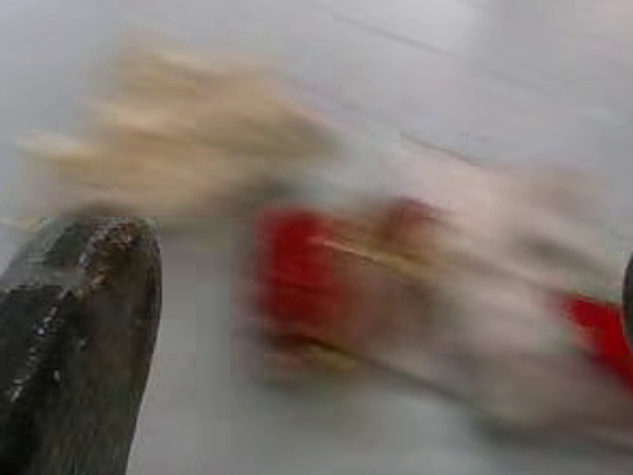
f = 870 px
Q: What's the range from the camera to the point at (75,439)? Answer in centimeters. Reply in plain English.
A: Measured from the camera, the point at (75,439) is 7.3 cm away.
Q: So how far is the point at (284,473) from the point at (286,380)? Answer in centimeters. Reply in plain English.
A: The 3D distance between the point at (284,473) and the point at (286,380) comes to 3.7 cm.
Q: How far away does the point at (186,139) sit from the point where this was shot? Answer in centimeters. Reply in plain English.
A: The point at (186,139) sits 31.9 cm from the camera.
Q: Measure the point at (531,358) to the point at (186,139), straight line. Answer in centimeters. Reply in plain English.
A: Taking depth into account, the point at (531,358) and the point at (186,139) are 14.4 cm apart.
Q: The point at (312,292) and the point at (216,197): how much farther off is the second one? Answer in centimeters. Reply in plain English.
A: With the point at (312,292) set to zero depth, the point at (216,197) sits at 5.8 cm.
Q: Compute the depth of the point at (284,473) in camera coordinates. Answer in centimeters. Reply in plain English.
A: Seen from the camera, the point at (284,473) lies at a depth of 23.7 cm.
